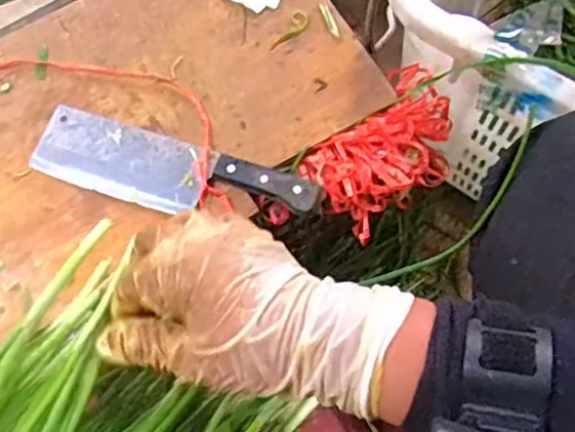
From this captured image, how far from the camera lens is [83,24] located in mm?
665

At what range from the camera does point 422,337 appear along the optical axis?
29.9 centimetres

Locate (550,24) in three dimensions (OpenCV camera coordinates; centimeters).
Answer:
(22.4, -16.3, 55.6)

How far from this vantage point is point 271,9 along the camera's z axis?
26.10 inches

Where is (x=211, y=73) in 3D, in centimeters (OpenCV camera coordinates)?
(-7.5, -14.0, 63.7)

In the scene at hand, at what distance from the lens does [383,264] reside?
2.740ft

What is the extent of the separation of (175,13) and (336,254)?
0.337m

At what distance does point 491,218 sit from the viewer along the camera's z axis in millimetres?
487

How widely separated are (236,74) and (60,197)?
0.670ft

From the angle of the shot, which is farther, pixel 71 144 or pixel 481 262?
pixel 71 144

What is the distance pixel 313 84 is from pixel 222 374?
0.381 m

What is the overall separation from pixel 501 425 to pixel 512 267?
186mm

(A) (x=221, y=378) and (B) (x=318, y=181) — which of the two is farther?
(B) (x=318, y=181)

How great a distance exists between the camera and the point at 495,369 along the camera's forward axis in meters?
0.277

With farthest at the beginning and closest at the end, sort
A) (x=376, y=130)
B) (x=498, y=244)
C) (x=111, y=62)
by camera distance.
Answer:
(x=111, y=62) > (x=376, y=130) > (x=498, y=244)

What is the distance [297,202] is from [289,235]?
0.466 feet

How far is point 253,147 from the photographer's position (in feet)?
2.009

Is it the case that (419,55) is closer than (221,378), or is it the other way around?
(221,378)

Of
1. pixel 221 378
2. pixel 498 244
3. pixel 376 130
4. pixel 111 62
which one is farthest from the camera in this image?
pixel 111 62

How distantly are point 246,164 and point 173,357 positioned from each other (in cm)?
30.2

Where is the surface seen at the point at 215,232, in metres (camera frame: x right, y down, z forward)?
(-0.037, 0.008, 0.336)

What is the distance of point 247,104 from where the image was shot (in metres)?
0.624

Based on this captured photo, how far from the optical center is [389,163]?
58.7 centimetres
